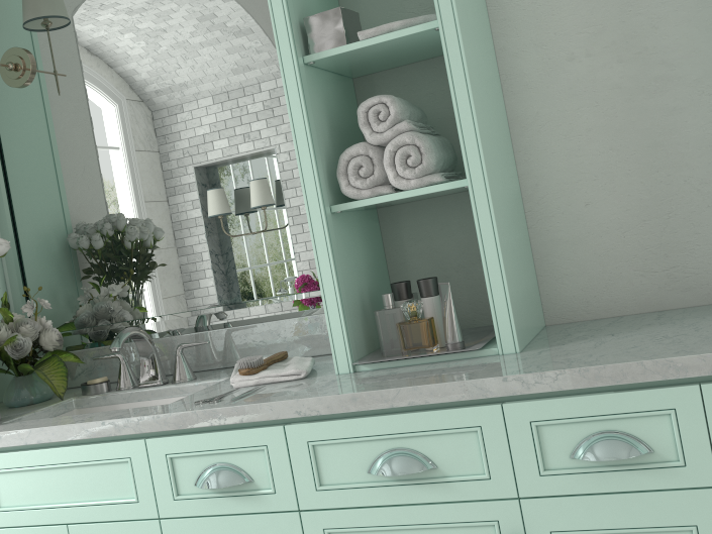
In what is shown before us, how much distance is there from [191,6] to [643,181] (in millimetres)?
1557

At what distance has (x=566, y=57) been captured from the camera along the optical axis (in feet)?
8.43

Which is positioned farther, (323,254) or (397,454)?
(323,254)

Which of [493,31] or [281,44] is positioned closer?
[281,44]

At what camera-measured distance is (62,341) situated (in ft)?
9.99

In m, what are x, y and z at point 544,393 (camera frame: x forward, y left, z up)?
(2.00, -0.41, -0.28)

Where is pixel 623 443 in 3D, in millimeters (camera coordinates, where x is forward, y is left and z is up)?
(1891, -553, -365)

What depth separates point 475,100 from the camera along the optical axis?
7.38 ft

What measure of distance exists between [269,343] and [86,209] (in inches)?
33.5

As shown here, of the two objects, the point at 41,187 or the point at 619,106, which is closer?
the point at 619,106

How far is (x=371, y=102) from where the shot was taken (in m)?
2.38

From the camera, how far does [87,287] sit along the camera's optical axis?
320 centimetres

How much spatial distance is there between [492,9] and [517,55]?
156 millimetres

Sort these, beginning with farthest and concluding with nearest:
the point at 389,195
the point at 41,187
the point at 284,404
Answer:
the point at 41,187 → the point at 389,195 → the point at 284,404

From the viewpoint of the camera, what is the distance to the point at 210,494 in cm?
227

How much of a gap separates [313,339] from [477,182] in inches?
35.7

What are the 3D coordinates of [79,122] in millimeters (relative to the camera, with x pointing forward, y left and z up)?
(3153, 992, 518)

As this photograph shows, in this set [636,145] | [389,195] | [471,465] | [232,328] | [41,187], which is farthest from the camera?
[41,187]

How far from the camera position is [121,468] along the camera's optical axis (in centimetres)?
236

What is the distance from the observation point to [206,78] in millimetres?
2962

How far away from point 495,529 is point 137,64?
196 centimetres

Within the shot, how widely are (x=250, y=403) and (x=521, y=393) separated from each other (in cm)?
67

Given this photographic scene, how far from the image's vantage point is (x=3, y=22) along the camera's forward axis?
3.23 metres
